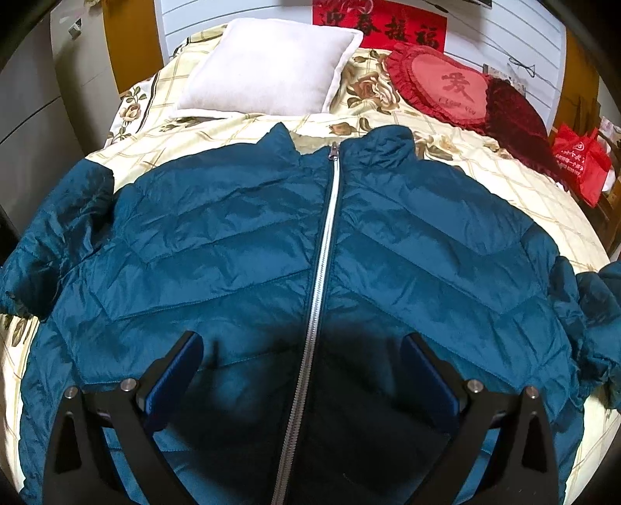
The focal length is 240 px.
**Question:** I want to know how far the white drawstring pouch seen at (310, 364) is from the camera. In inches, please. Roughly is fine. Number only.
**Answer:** No white drawstring pouch visible.

